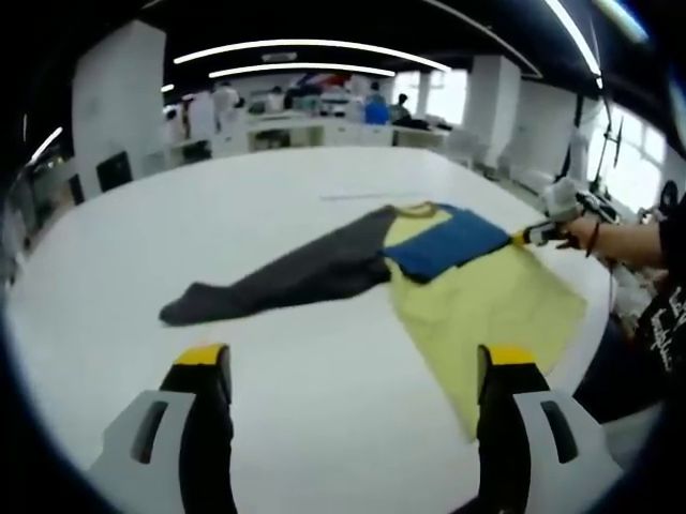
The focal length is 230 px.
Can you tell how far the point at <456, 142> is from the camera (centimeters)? 220.0 cm
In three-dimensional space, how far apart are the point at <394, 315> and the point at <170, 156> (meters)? 2.905 m
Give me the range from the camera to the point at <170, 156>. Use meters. 1.833 m
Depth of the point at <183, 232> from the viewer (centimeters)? 37.7 cm
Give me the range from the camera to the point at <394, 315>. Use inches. 10.3 in
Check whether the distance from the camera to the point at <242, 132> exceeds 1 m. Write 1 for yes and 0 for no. 1
